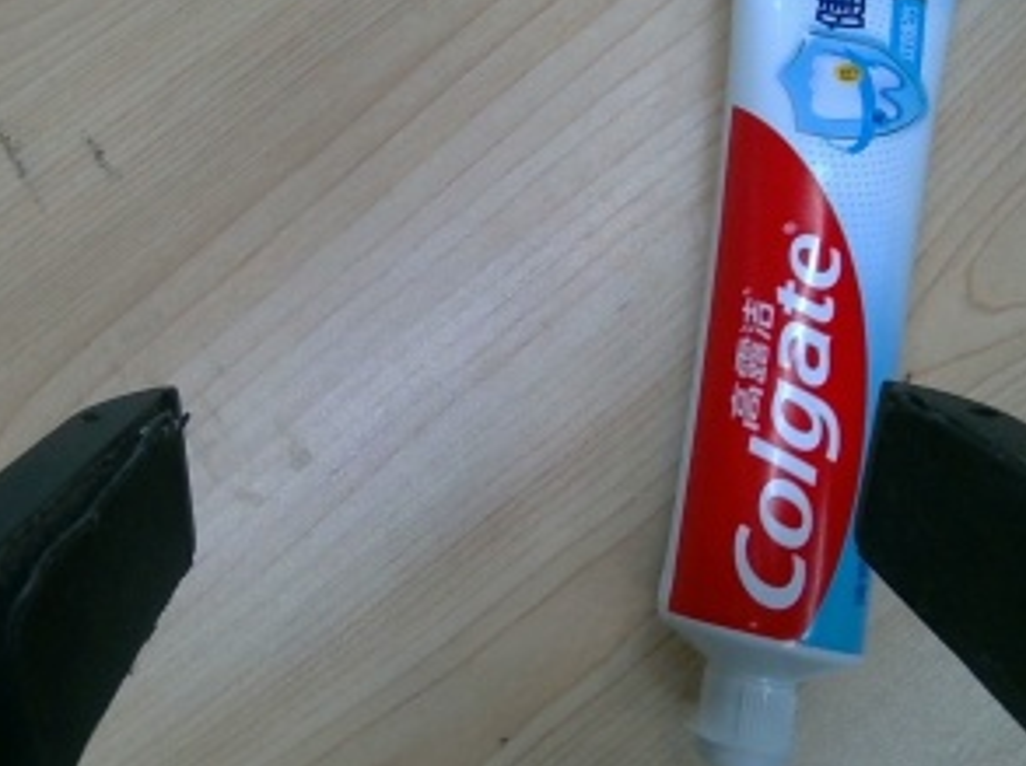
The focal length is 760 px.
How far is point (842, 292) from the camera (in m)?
0.145
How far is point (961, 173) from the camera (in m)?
0.174
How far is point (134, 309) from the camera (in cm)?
20.0
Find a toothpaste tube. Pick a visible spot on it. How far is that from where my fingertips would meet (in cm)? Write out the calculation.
Where the fingertips would meet: pixel (510, 424), depth ≈ 11.4 cm
Toothpaste tube: pixel (838, 15), depth ≈ 16.3 cm
Ahead = object depth - fingertip depth = 16.3 - 11.4 = 4.9 cm
Right of the fingertips ≈ 7.6 cm
Down from the fingertips ≈ -8.5 cm
Straight-line distance = √(ahead² + right² + down²) = √(4.9² + 7.6² + (-8.5)²) = 12.4 cm
